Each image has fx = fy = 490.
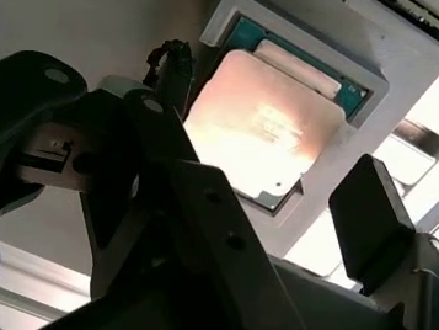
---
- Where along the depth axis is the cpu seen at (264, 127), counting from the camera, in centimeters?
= 15.0
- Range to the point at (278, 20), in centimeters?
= 13.6
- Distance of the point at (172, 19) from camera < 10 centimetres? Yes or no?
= No
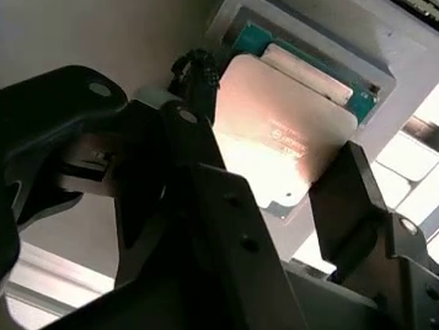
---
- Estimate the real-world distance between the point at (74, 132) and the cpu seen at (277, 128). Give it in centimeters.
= 6.5
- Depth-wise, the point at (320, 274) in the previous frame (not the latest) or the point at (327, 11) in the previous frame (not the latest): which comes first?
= point at (327, 11) in the previous frame (not the latest)
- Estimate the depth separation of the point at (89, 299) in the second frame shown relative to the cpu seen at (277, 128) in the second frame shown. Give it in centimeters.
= 8.4
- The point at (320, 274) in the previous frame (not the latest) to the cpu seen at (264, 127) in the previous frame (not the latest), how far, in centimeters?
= 9.3
